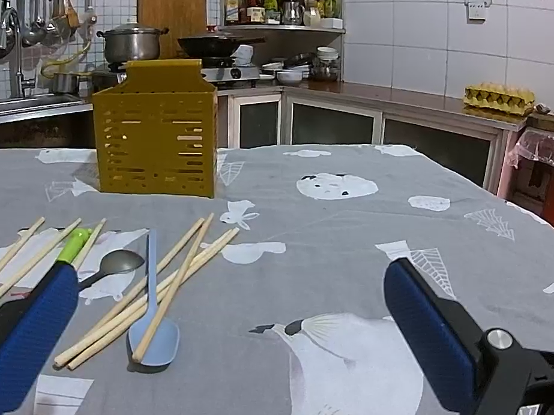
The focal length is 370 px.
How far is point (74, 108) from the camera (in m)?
1.181
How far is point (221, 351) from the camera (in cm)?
21.2
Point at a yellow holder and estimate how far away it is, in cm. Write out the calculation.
Location: (156, 142)
Edge pixels: (93, 128), (216, 128)
Apparent size = 216 - 93 = 123 px
Actual size: about 15.5 cm
Depth = focal length * actual size / apparent size = 370 * 15.5 / 123 = 46.6 cm
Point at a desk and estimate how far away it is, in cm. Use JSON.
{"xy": [349, 239], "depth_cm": 34.8}
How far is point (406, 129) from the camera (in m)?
1.319
